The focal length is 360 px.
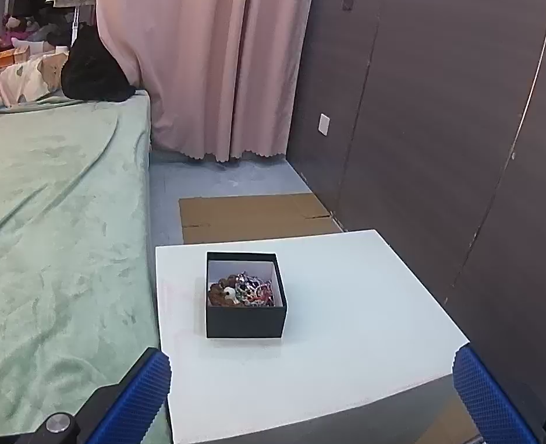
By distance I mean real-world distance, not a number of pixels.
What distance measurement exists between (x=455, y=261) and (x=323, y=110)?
1.040 meters

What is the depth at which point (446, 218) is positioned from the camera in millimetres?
965

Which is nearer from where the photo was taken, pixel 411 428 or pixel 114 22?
pixel 411 428

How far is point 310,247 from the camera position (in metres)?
0.659

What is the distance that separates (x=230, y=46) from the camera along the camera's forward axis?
1.622 meters

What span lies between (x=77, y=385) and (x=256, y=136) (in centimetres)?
177.2

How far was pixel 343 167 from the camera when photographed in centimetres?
154.2

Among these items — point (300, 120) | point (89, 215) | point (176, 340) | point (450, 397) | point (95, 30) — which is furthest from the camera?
point (300, 120)

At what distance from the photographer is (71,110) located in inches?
51.52

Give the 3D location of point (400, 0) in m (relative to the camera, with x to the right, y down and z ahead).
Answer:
(0.427, -0.801, 1.045)

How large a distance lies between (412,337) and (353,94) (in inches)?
46.40

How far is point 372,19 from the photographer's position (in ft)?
4.006

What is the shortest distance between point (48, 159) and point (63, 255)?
50.2 cm

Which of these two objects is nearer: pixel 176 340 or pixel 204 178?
pixel 176 340

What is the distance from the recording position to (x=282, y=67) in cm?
177.9

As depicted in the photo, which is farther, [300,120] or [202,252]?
[300,120]

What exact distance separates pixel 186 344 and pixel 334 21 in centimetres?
158.5

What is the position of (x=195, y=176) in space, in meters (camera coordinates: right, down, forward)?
(-0.420, -0.246, 1.889)

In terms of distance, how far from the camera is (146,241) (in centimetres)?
65.6

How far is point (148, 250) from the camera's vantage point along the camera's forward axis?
63.6 cm

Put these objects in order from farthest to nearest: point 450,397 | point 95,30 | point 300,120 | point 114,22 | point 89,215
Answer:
1. point 300,120
2. point 95,30
3. point 114,22
4. point 89,215
5. point 450,397

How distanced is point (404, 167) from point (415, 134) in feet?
0.414

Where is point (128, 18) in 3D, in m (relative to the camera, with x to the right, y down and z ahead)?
(-0.686, -0.935, 1.366)
